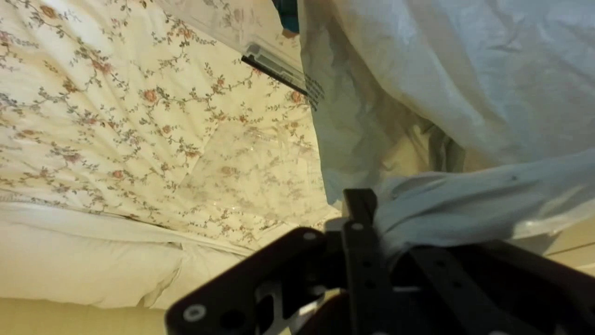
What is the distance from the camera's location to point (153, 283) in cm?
136.5

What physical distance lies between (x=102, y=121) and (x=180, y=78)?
0.235 metres

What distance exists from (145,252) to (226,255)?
335mm

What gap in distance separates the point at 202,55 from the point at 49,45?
0.876 ft

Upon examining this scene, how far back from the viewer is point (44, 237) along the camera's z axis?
1084 mm

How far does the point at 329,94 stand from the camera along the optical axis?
1.134 feet

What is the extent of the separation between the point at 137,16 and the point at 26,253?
0.927m

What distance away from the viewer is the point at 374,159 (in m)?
0.331

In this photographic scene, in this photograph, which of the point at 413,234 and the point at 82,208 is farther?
the point at 82,208

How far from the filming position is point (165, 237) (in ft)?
4.234

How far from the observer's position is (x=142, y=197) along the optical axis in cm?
109.2

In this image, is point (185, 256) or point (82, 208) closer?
point (82, 208)

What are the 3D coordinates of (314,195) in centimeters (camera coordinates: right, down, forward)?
(5.6, 9.0, 120.0)

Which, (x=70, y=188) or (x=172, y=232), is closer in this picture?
(x=70, y=188)

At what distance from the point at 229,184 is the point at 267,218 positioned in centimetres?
28.3

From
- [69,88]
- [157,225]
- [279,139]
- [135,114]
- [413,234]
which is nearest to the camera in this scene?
[413,234]

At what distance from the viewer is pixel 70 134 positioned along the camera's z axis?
817mm

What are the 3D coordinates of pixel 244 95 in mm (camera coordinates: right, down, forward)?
(-126, -170, 783)

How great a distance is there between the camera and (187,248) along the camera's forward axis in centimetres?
136.5

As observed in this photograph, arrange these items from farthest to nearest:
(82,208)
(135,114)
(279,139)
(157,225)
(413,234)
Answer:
(157,225)
(82,208)
(279,139)
(135,114)
(413,234)

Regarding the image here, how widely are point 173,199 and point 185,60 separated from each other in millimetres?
576

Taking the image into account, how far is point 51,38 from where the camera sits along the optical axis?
1.992 feet

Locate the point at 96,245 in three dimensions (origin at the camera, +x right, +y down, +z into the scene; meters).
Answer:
(-0.694, 0.261, 1.170)
